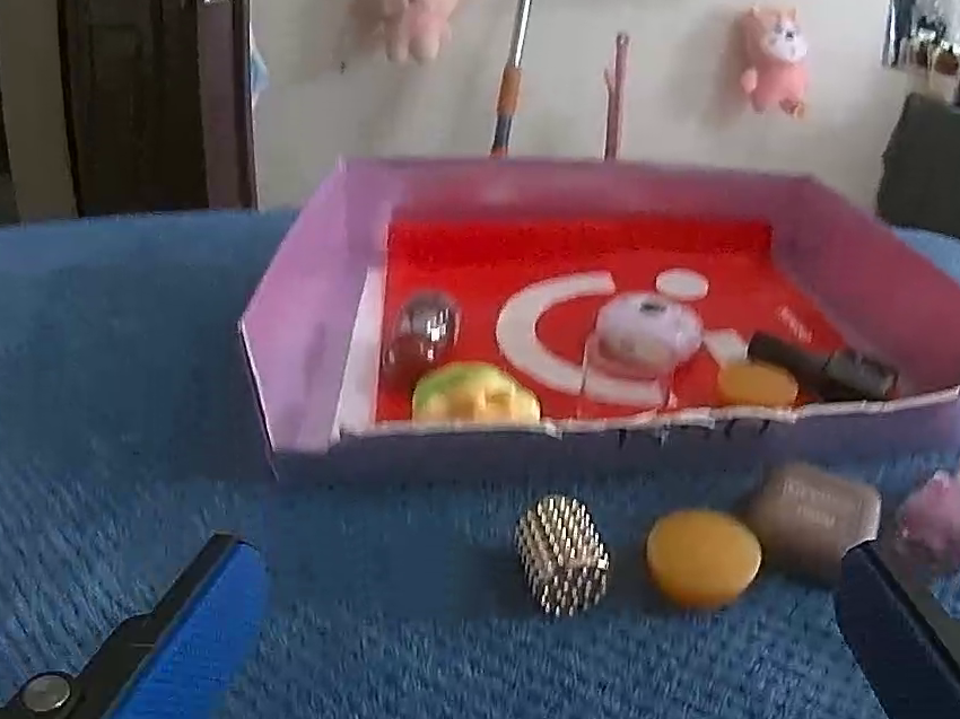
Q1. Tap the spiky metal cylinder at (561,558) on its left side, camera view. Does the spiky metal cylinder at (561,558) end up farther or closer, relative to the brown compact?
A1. closer

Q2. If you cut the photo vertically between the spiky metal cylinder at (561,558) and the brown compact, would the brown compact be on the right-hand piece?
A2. yes

